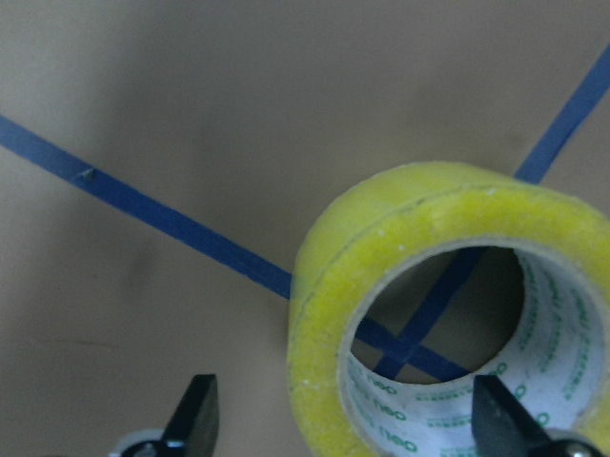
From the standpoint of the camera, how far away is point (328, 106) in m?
0.146

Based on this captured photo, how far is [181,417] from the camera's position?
11.9cm

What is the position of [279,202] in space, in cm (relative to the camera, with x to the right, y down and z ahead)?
(-1.0, -0.9, 15.5)

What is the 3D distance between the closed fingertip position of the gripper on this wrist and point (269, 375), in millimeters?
31

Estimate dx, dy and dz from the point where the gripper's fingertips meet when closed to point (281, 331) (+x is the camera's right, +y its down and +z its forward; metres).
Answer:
(-0.022, -0.019, 0.008)

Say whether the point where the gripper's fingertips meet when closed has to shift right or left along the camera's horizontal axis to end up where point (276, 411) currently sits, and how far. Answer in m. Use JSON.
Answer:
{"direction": "left", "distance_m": 0.025}

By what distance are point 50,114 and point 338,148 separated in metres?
0.096

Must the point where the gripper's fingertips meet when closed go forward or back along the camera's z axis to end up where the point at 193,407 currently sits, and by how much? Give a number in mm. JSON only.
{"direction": "back", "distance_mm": 36}

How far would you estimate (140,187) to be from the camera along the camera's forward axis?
15.3 centimetres

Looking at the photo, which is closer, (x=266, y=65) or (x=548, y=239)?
(x=548, y=239)

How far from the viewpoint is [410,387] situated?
0.563ft

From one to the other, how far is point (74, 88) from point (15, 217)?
0.051m

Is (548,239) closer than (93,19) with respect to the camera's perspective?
Yes

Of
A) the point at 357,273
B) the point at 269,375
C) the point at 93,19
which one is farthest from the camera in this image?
the point at 269,375

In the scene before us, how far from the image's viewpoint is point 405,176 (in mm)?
137

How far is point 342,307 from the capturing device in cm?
11.1

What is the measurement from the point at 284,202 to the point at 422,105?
5.7 centimetres

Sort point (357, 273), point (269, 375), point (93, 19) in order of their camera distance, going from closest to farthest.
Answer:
point (357, 273)
point (93, 19)
point (269, 375)

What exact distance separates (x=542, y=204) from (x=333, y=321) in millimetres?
59

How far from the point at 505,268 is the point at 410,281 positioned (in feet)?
0.115

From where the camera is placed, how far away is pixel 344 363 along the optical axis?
0.385 ft

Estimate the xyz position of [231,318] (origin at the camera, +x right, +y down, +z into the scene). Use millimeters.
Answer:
(-30, 34, 167)

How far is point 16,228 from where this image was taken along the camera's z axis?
6.16 inches

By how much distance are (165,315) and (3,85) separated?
9.5 cm

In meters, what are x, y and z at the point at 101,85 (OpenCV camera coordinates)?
(-0.068, -0.047, 0.144)

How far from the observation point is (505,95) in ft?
0.479

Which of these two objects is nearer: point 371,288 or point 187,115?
point 371,288
